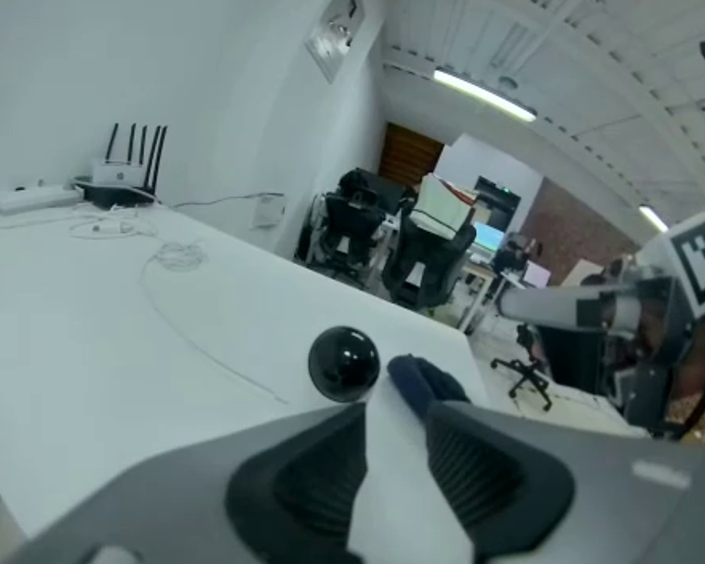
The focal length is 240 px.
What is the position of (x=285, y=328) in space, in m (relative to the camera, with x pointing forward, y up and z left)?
(0.358, -0.069, 0.102)

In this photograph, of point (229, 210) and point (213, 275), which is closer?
point (213, 275)

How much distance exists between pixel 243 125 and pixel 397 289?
1282mm

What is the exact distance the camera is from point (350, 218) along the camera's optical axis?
191.9 centimetres

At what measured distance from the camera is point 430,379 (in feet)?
0.94

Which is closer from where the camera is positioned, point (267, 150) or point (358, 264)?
point (267, 150)

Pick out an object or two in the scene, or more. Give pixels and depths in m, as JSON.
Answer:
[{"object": "cloth", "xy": [424, 381], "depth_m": 0.280}]

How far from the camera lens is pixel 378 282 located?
2.58 metres

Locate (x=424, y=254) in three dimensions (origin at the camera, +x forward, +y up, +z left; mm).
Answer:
(1540, 183, -475)

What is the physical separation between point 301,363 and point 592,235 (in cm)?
624.3

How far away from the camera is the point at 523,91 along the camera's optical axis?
196.8 cm

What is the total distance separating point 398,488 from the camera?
177 millimetres

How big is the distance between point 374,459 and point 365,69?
10.409 feet

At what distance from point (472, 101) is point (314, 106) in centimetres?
269.2

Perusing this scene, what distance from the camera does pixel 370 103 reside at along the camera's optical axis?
111.55 inches

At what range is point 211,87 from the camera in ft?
2.52

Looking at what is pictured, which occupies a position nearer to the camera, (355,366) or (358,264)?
(355,366)

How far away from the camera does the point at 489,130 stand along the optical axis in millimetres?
2866
